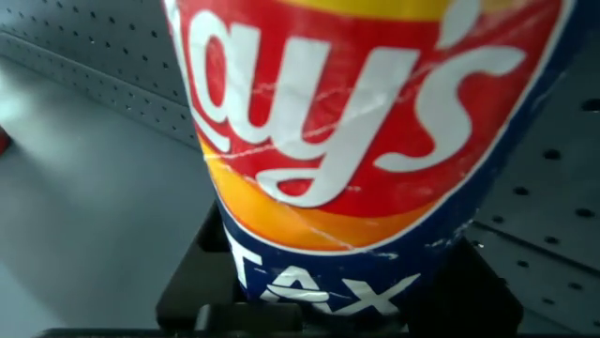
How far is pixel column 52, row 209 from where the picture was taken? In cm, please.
Approx. 28.1 centimetres
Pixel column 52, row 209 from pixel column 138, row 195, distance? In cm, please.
Approx. 7.8 centimetres
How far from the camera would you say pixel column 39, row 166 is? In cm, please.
Approx. 32.4 centimetres
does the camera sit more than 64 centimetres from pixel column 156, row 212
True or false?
False
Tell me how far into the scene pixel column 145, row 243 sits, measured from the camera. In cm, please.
Approx. 24.8 centimetres
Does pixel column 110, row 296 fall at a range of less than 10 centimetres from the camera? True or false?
False
